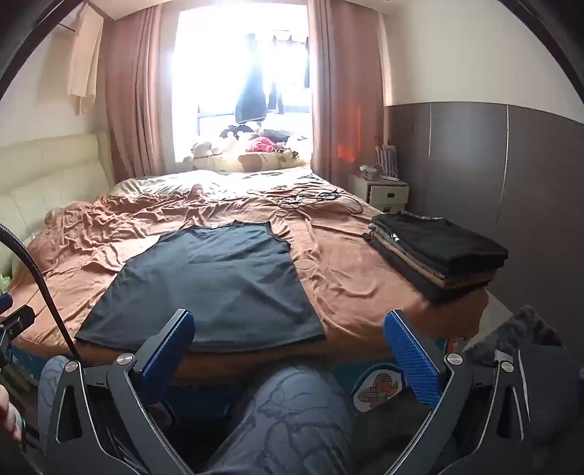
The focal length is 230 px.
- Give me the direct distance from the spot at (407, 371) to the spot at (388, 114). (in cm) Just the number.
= 231.3
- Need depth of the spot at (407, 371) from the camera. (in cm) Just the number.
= 8.1
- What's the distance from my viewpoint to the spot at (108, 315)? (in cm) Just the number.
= 35.7
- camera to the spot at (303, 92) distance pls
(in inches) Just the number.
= 85.2
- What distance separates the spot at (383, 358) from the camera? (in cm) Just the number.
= 36.2
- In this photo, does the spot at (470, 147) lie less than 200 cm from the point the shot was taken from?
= Yes.
